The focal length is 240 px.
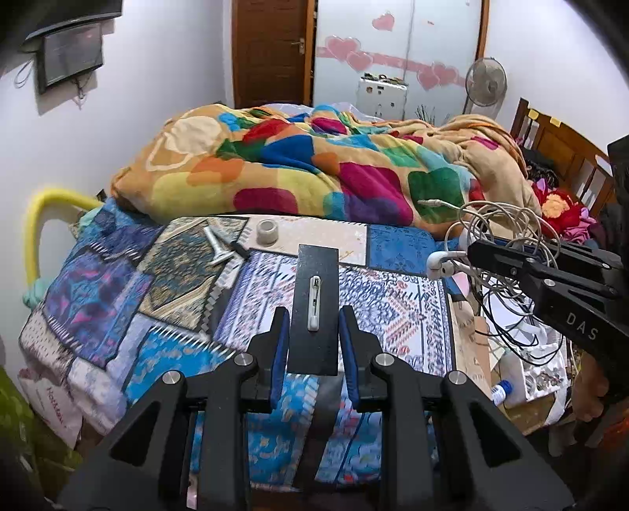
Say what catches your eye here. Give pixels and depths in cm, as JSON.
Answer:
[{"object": "small white clip", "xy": [315, 303], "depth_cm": 12.2}, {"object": "rumpled multicoloured blanket", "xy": [315, 173], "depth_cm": 50.9}, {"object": "patchwork bedspread", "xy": [118, 283], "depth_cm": 30.7}, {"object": "dark comb", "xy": [240, 250], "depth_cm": 37.9}]

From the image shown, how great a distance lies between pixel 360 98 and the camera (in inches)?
57.69

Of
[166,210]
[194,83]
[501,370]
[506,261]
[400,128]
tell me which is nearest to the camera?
[506,261]

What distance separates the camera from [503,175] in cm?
48.3

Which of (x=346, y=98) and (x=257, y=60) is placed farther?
(x=257, y=60)

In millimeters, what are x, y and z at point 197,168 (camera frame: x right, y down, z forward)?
(-278, -203, 497)

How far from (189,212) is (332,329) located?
47.4 centimetres

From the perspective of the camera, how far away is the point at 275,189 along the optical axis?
47.8 centimetres

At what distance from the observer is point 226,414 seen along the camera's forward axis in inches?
2.08

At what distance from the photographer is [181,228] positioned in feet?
1.404

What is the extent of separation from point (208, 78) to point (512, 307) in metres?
2.743

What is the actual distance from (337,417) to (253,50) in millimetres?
2934

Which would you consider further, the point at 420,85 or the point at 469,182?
the point at 420,85

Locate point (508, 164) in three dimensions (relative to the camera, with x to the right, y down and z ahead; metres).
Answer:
(0.543, -0.250, 0.481)

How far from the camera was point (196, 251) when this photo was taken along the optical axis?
1.266 feet

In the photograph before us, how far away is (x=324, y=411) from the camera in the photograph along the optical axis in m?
0.230

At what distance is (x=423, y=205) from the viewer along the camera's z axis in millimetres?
488

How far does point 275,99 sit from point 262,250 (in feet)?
8.359
